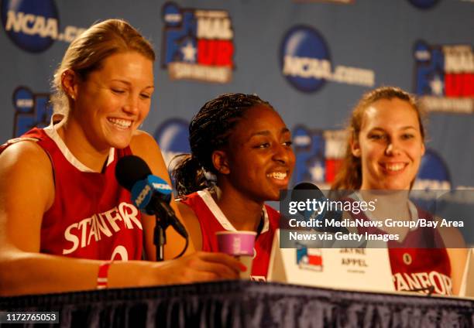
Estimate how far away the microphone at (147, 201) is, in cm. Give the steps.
Edge pixels: (115, 166), (188, 235)
Real size across the view ≈ 16.8 cm
Size in pixels = √((188 − 115)² + (235 − 166)²) = 100 px
Focal length ≈ 2740 px
Depth = focal length × real size / size in pixels = 2740 × 16.8 / 100 = 460.3 cm
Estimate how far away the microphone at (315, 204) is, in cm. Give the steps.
Edge pixels: (296, 184), (343, 232)
Real size across the view ≈ 11.9 cm
Size in pixels = √((343 − 296)² + (232 − 184)²) = 67 px
Depth = focal length × real size / size in pixels = 2740 × 11.9 / 67 = 486.7 cm
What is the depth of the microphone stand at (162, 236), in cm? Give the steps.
Edge pixels: (163, 210), (159, 261)
Real size across the view ≈ 8.5 cm
Size in pixels = √((163 − 159)² + (261 − 210)²) = 51 px
Depth = focal length × real size / size in pixels = 2740 × 8.5 / 51 = 456.7 cm
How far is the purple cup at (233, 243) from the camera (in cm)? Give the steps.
Edge pixels: (217, 242), (255, 243)
Real size across the view ≈ 6.3 cm
Size in pixels = √((255 − 217)² + (243 − 242)²) = 38 px
Depth = focal length × real size / size in pixels = 2740 × 6.3 / 38 = 454.3 cm
